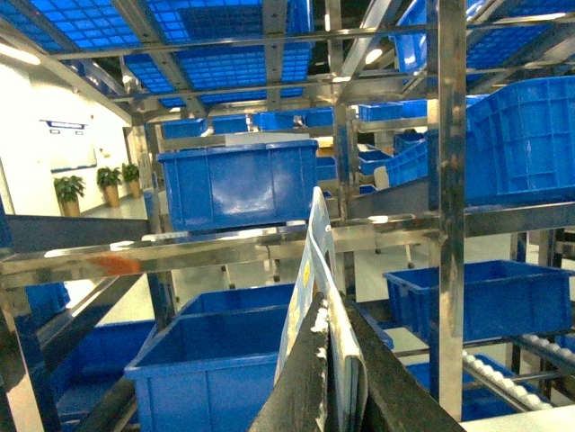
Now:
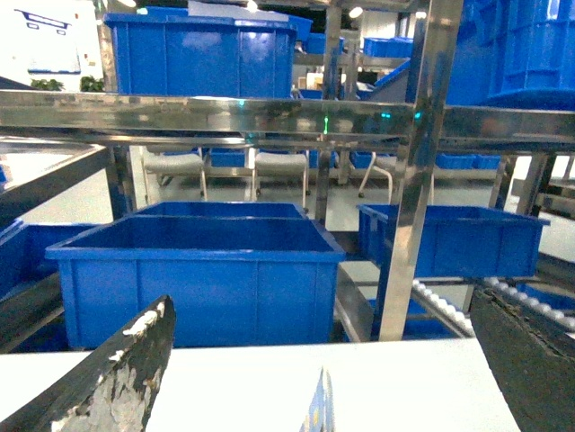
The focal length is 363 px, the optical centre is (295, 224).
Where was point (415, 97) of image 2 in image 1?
[438, 208]
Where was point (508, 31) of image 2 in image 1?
[504, 142]
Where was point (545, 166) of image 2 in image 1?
hidden
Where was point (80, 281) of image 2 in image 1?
[156, 396]
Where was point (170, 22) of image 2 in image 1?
[211, 154]
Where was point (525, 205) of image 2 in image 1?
[545, 254]
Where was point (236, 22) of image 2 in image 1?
[267, 146]
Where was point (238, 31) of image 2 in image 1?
[269, 152]
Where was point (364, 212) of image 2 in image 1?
[392, 282]
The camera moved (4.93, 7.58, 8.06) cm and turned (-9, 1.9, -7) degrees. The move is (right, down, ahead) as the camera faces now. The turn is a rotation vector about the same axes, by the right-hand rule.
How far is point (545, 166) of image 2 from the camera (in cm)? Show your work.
In image 1: hidden, so can't triangulate
Depth by eye ≈ 118.9 cm
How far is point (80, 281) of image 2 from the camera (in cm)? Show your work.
In image 1: (156, 396)
Lens distortion: small
Corrected for the turn = (156, 396) rotated by (9, -1.9, 7) degrees = (134, 315)
Parallax in x = 134 − 80 = 54 px
Pixels from centre = 134 − 295 = -161 px
Depth = (focal length × move right − pixels from centre × move ahead) ÷ parallax = (363 × 4.93 − (-161) × 8.06) ÷ 54 = (1789.59 − (-1297.66)) ÷ 54 = 3087.25 ÷ 54 = 57.2 cm
